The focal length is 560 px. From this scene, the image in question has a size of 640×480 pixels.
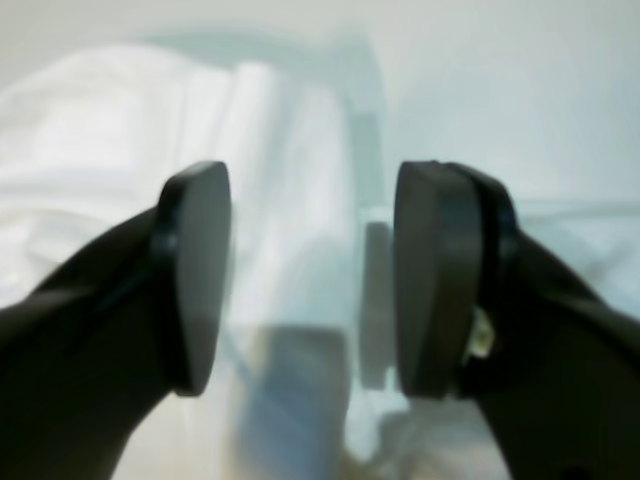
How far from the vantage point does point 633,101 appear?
0.15m

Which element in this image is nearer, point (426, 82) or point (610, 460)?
point (610, 460)

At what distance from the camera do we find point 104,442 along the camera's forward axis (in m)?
0.08

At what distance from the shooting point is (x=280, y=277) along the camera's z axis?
0.519ft

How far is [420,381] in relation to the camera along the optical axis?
96 mm

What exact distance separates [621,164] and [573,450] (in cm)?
10.8

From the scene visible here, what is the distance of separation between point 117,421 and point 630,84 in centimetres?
15.6

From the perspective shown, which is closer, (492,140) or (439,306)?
(439,306)

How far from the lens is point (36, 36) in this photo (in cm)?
19.2

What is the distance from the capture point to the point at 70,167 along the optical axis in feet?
0.59

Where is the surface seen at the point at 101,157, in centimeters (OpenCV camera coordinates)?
(-7.0, -2.7, 18.0)

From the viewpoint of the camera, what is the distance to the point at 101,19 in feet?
0.62

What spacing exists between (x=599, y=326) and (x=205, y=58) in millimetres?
150

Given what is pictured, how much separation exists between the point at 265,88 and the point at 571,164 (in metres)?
0.09

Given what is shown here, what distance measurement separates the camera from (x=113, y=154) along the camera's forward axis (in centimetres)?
18.0

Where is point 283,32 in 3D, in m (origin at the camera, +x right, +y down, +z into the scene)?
(-0.012, -0.067, 0.176)

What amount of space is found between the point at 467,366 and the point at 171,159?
11.7 cm

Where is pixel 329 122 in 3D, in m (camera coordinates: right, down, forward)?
(0.003, -0.035, 0.164)

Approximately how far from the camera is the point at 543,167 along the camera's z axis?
15.8 cm

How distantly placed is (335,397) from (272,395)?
0.02 metres

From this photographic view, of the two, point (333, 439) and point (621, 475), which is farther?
point (333, 439)
